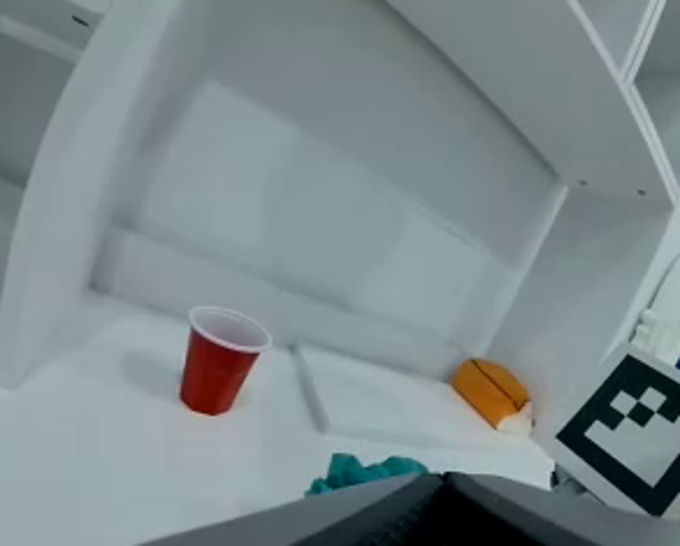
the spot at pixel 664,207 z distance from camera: 45 cm.
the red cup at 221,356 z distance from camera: 30 cm.
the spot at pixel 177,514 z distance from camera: 20 cm.
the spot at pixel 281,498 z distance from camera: 25 cm.
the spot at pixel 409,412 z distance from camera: 46 cm.
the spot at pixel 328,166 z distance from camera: 51 cm.
